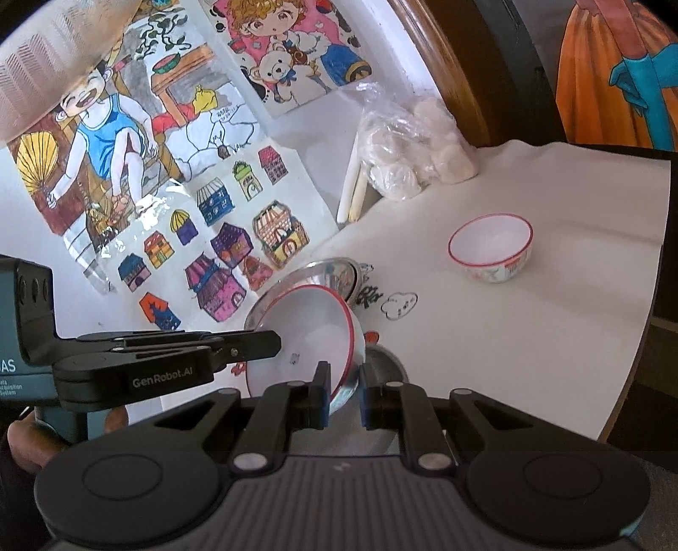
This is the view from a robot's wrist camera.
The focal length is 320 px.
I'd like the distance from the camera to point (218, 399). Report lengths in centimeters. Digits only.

8.2

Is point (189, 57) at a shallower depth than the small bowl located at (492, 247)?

no

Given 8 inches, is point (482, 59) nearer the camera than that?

no

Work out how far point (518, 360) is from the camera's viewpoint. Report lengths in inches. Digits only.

8.4

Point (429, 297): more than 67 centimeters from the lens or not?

no

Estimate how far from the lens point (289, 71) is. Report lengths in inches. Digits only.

18.2

